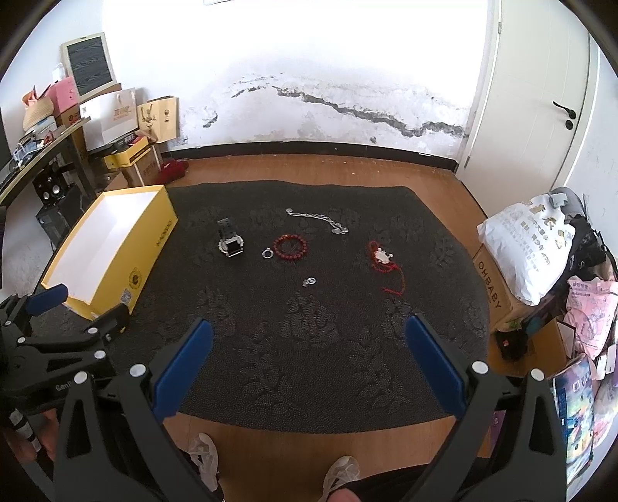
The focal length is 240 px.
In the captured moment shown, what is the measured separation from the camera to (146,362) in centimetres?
29.2

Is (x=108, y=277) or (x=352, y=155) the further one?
(x=352, y=155)

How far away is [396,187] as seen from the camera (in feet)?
2.076

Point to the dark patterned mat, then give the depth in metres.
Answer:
(309,367), 0.315 metres

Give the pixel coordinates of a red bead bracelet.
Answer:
[292, 247]

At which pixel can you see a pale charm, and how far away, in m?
(382,257), 0.447 m

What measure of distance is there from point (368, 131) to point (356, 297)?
1517 millimetres

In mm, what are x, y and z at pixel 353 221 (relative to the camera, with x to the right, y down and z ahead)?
(97, -72, 526)

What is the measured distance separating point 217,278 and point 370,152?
5.228ft

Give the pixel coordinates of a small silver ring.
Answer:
(267, 253)

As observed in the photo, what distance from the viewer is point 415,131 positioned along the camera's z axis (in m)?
1.487

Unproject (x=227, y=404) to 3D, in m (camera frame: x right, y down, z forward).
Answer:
(-0.117, 0.213, 0.270)

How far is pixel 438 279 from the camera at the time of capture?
1.384ft

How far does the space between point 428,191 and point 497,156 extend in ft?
1.940

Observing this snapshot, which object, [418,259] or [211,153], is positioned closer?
[418,259]

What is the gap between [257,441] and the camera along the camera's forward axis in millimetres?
571

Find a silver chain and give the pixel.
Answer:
(320, 217)

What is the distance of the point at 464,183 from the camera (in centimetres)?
152.6

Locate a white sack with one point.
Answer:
(529, 247)

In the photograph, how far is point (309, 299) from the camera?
1.284 feet

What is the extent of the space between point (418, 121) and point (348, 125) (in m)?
0.534

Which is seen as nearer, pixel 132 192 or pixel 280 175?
pixel 132 192

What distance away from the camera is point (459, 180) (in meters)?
1.591
